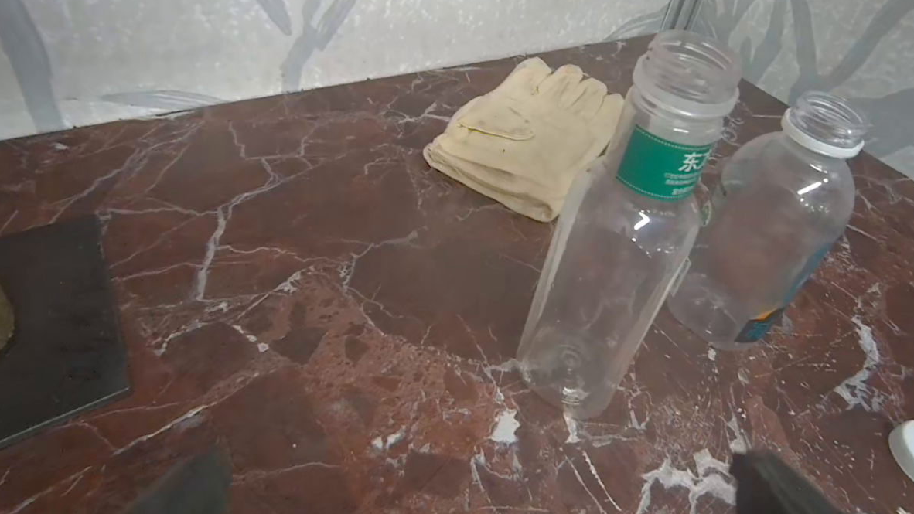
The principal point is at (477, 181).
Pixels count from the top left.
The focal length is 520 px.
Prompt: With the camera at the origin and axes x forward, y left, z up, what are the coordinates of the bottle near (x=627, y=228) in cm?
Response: 22.9, -6.6, -1.8

